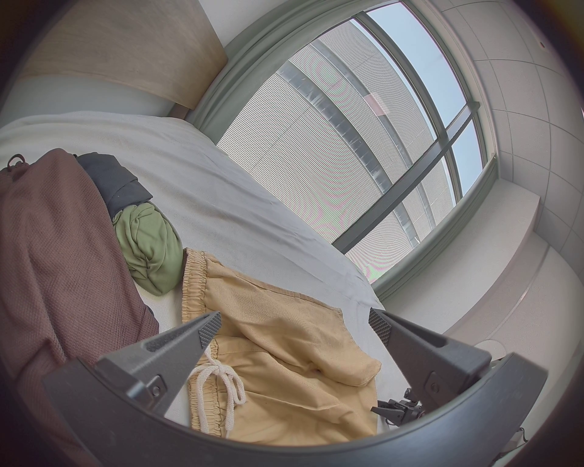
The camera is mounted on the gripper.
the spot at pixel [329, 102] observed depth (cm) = 93
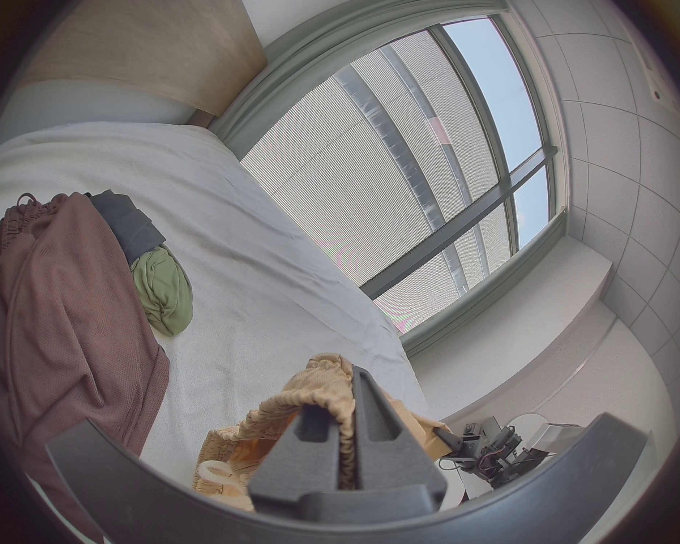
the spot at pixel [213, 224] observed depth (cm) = 43
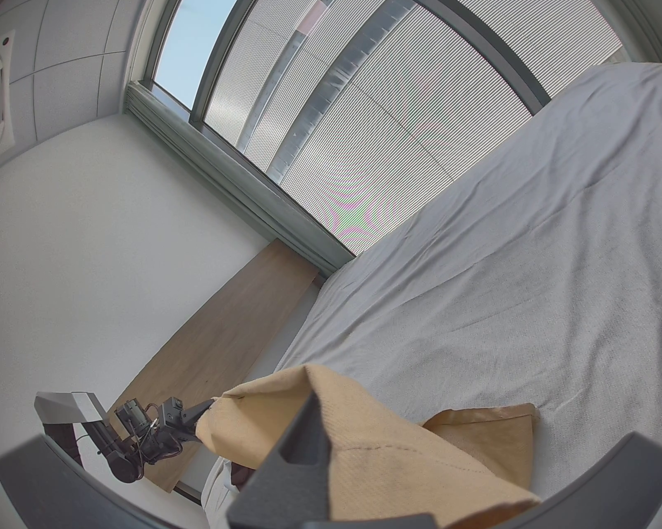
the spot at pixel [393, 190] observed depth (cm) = 116
